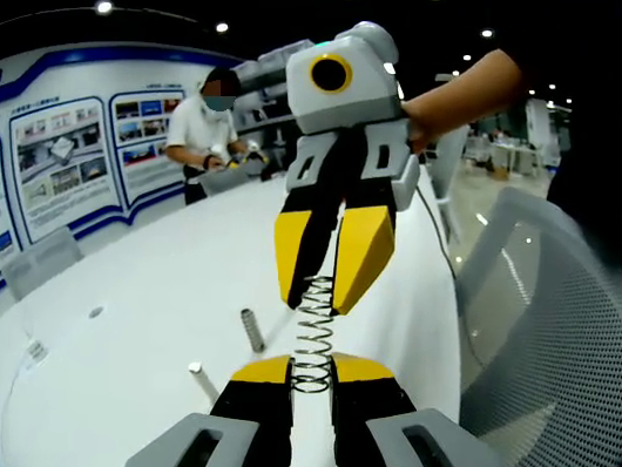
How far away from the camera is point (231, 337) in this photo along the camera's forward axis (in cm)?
29.1

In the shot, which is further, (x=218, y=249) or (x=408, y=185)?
(x=218, y=249)

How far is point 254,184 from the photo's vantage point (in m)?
1.51

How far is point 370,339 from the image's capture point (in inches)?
10.31

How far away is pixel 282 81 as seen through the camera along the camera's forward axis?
252.3 centimetres

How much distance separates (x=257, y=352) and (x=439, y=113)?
0.33 m

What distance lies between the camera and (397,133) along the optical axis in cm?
14.4

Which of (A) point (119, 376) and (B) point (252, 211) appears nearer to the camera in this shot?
(A) point (119, 376)

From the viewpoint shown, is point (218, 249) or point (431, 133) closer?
point (431, 133)

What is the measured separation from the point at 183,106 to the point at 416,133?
4.841 feet

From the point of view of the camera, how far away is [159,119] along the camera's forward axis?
1991mm

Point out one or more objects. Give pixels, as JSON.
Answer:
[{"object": "mesh chair", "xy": [579, 338]}, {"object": "spring", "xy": [315, 333]}]

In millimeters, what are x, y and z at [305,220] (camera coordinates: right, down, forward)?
(-3, -7, 122)

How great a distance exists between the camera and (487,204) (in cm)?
281.4

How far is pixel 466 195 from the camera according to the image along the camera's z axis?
10.724ft

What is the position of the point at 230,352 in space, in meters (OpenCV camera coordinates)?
(-0.097, 0.144, 0.265)

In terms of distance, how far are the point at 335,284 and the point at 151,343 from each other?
1.073ft

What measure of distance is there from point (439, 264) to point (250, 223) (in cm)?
54.5
